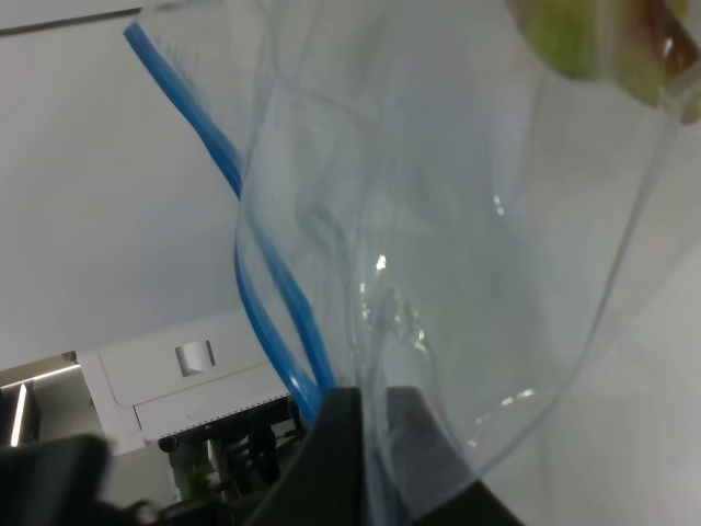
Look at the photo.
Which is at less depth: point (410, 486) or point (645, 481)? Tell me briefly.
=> That would be point (410, 486).
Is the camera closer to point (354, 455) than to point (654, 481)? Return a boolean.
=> true
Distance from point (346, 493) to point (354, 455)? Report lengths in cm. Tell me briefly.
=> Close to 0.9 centimeters.
